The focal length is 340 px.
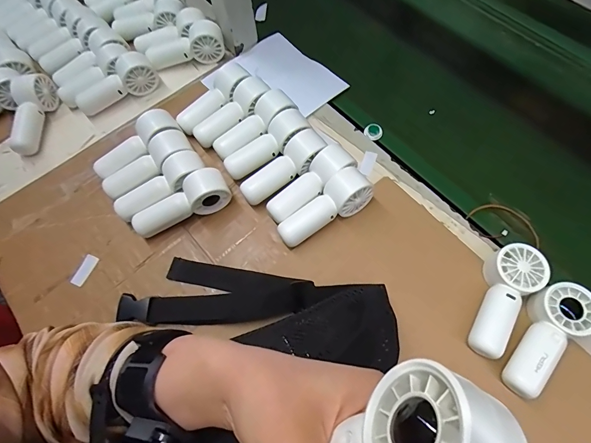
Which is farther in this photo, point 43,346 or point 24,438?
point 43,346

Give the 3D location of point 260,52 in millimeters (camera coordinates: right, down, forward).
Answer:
(-52, -250, 502)

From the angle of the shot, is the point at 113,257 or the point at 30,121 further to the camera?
the point at 30,121

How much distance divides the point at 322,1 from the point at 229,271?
1.796ft

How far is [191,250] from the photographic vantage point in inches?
15.17

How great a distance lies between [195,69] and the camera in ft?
1.636

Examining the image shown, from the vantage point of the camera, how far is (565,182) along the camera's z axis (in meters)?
0.431

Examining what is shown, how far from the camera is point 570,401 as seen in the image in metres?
0.316

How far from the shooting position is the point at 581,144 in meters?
0.428

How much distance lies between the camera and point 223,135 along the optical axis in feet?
1.352

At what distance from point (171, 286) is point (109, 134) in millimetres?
231

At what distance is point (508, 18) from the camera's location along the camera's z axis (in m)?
0.536

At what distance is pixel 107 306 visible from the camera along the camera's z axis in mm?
372

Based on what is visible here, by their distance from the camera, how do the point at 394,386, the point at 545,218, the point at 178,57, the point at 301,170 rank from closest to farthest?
the point at 394,386
the point at 301,170
the point at 545,218
the point at 178,57

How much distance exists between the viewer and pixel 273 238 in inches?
15.05

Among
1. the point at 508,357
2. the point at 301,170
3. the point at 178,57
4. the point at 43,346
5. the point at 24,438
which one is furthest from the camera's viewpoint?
the point at 178,57

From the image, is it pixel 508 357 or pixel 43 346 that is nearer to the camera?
pixel 43 346

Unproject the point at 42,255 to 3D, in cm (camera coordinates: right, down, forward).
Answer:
(-29.1, 4.0, 39.3)

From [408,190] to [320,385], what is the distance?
0.296 m

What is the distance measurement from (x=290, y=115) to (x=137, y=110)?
0.747 feet

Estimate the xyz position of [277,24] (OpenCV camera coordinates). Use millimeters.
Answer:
(-31, -338, 586)

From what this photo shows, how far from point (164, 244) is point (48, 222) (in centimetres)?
14.8

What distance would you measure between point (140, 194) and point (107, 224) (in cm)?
5.8
